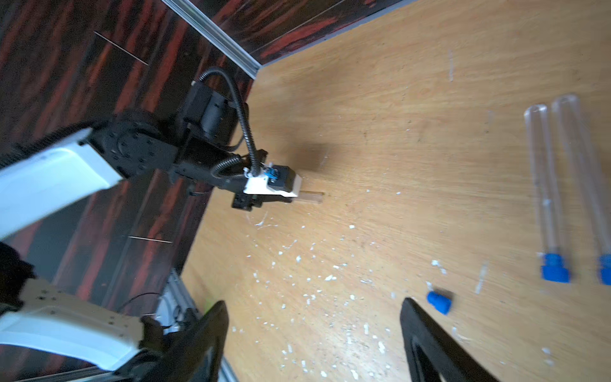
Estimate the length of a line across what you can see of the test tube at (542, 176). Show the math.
Real size ≈ 16.2 cm
Edges: (534, 105), (556, 281)
Size in pixels = √((556 − 534)² + (281 − 105)²) = 177 px
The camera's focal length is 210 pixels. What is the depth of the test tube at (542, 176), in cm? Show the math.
Distance from the camera = focal length × real size ÷ size in pixels = 210 × 16.2 ÷ 177 = 19.2 cm
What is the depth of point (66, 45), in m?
0.516
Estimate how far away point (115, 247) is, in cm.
63.3
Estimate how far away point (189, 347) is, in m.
0.068
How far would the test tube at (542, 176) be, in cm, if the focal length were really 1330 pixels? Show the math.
Distance from the camera = focal length × real size ÷ size in pixels = 1330 × 16.2 ÷ 177 = 121.7 cm
